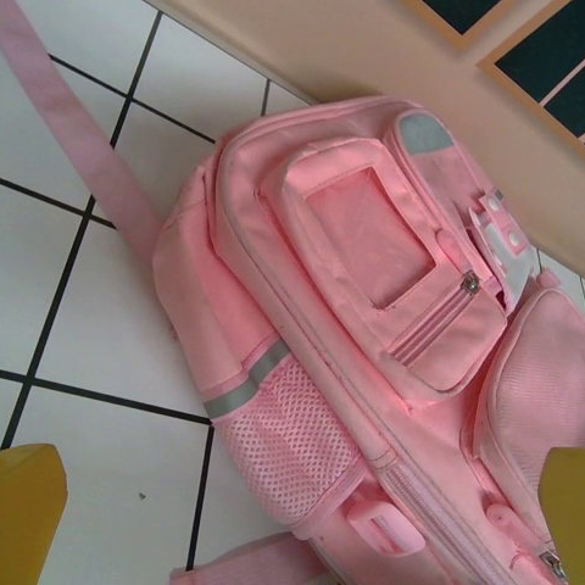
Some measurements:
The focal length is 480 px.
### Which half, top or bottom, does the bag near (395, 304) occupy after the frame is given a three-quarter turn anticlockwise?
Bottom.

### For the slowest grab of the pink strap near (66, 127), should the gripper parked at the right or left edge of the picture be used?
Right.

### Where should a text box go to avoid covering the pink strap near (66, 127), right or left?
Right.

